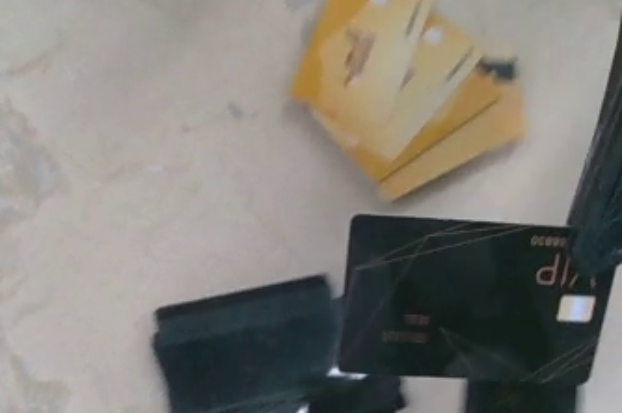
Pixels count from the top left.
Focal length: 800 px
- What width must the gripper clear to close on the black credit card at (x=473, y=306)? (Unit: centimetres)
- 4.9 cm
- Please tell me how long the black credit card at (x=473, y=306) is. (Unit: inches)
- 3.2 in
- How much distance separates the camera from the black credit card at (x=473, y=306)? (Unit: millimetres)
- 249 mm
